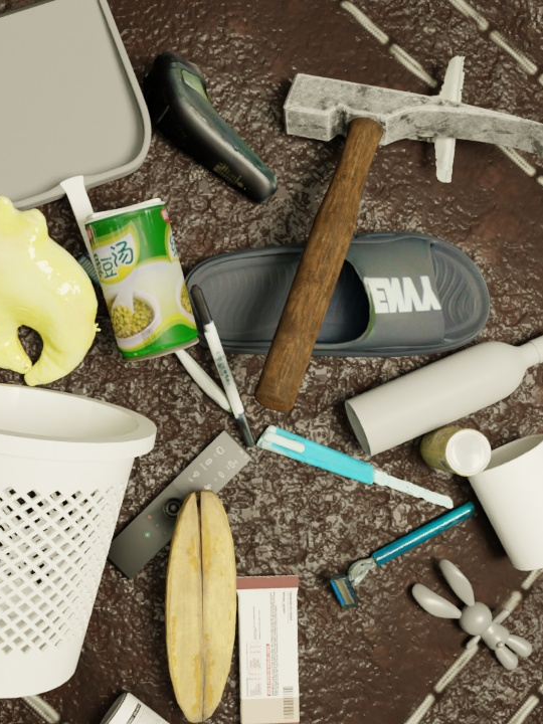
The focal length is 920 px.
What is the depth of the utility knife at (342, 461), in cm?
80.0
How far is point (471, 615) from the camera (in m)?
0.779
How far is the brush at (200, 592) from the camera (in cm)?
77.2
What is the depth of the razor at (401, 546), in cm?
79.9
